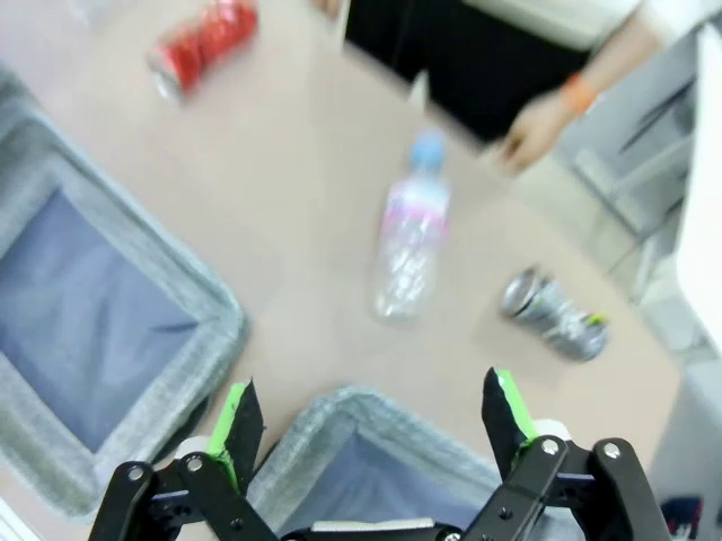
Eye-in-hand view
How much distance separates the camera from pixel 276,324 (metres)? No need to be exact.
0.35
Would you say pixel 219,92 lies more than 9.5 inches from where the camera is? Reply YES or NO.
YES
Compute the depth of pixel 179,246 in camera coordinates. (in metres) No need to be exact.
0.27
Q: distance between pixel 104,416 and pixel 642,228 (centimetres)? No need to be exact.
208
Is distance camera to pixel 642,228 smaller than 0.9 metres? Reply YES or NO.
NO
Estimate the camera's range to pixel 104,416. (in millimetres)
291
